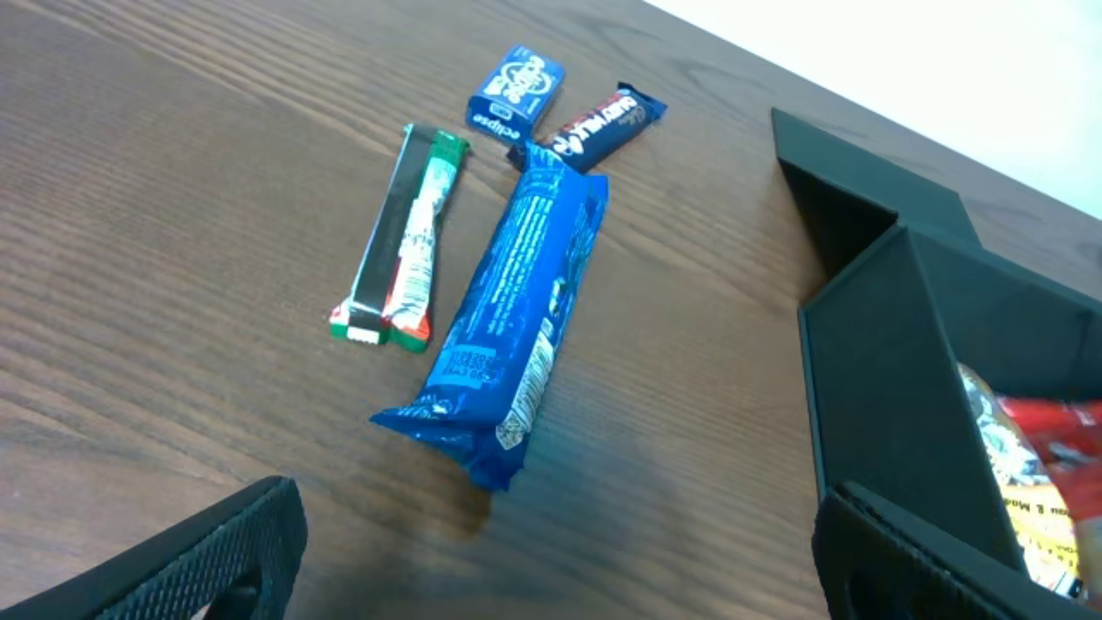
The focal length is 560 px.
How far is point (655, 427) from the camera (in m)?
0.255
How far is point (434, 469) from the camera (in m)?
0.210
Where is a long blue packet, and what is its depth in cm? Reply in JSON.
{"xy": [469, 415], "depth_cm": 18.6}
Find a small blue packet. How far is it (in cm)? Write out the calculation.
Position in the image: (507, 105)
Edge pixels: (488, 80), (544, 111)
Apparent span = √((544 − 488)² + (111 − 80)²) = 64 px
True span ≈ 3.8 cm
Distance = focal length × true span ÷ apparent span = 560 × 3.8 ÷ 64 = 33.2 cm
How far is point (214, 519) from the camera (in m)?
0.075
